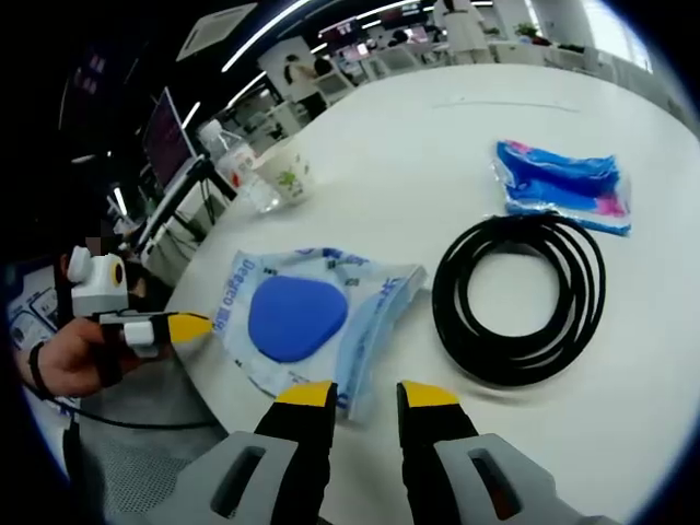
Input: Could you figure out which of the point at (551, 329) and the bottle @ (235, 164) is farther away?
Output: That's the bottle @ (235, 164).
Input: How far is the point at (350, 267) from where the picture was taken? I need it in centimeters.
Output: Its depth is about 18.5 centimeters.
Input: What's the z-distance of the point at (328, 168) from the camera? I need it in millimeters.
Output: Its depth is about 341 millimeters.
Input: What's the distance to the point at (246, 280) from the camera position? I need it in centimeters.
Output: 22.9 centimeters from the camera.
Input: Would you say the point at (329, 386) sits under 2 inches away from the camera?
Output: No.
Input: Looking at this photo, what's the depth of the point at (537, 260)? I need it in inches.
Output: Around 5.0 inches.
